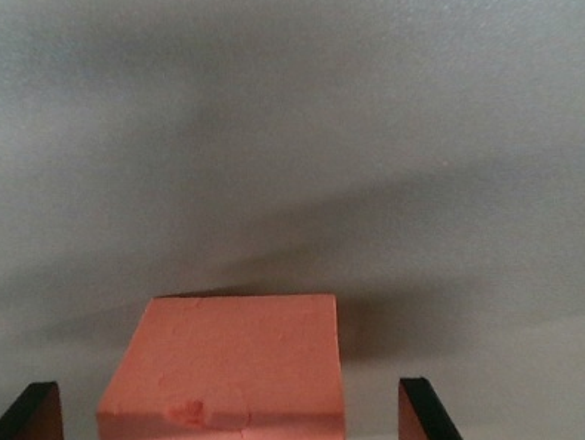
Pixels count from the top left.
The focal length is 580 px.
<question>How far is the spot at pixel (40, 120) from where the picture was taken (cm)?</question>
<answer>Estimated at 17.3 cm.</answer>
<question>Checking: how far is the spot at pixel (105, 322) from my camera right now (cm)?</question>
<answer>Somewhere near 20.0 cm.</answer>
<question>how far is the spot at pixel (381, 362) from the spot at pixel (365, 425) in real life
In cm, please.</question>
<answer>~2.8 cm</answer>
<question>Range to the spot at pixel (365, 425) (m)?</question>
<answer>Approximately 0.212 m.</answer>
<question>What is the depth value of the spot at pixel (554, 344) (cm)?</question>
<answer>About 19.7 cm.</answer>
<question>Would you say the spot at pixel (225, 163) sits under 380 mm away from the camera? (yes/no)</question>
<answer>Yes.</answer>
